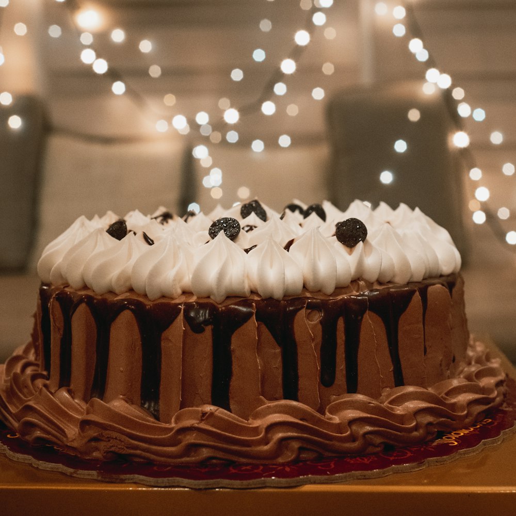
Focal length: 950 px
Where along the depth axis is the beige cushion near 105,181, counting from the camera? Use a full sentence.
The beige cushion near 105,181 appears at a camera distance of 2.55 m.
